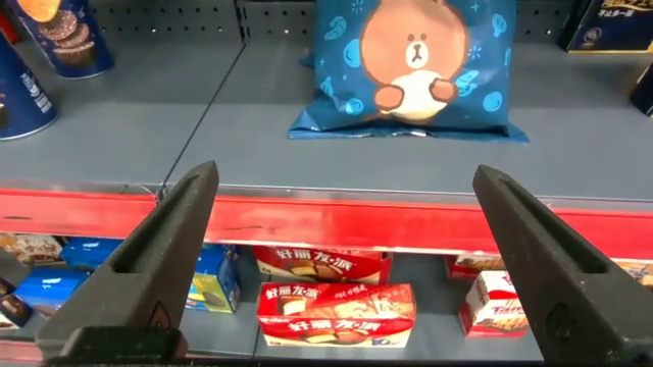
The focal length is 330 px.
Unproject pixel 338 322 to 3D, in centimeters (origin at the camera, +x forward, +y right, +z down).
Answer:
(51.5, 1.7, 21.5)

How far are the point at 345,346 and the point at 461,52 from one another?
1.568 ft

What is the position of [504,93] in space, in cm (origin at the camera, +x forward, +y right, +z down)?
(29.1, 15.3, -7.7)

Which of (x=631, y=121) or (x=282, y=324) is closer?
(x=631, y=121)

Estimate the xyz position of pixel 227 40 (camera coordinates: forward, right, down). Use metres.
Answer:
(0.482, -0.143, -0.203)

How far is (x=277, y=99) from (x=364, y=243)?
188mm

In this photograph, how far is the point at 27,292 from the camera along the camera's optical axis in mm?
536

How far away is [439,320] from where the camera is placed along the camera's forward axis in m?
0.594

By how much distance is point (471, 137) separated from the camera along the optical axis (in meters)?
0.312

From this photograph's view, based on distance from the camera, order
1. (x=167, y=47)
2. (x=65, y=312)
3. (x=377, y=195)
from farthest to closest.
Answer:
(x=167, y=47) → (x=377, y=195) → (x=65, y=312)

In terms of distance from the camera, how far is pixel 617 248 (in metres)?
0.266

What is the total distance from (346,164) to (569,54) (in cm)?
37.2

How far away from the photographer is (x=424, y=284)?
634 millimetres

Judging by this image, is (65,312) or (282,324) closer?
(65,312)

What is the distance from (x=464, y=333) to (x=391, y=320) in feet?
0.535

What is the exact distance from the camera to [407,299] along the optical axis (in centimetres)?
52.2

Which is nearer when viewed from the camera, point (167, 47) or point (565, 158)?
point (565, 158)

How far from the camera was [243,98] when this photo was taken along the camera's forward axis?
1.219ft

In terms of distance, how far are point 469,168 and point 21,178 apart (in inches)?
15.04

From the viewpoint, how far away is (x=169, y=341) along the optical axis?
6.1cm

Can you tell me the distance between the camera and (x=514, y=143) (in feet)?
1.017

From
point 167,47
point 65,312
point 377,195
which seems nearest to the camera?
point 65,312

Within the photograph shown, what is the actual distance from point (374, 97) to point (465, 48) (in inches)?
3.38
